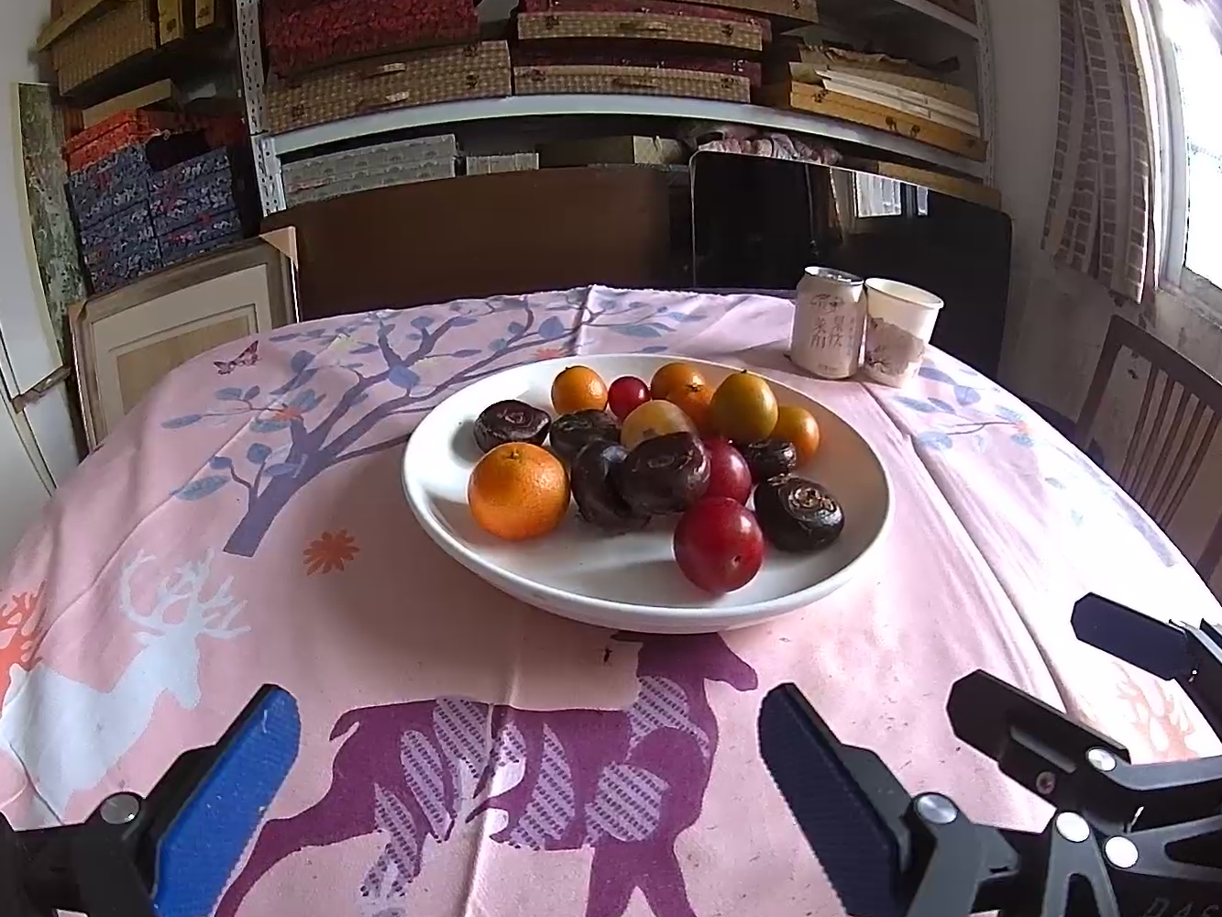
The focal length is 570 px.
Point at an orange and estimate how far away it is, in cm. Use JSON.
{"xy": [517, 482], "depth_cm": 24.5}
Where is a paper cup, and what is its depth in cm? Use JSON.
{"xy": [899, 313], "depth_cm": 36.6}
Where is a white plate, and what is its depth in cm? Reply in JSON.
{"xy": [624, 581], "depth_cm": 24.2}
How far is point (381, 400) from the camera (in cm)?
42.1
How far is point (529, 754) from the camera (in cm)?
18.9
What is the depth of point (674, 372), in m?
0.341
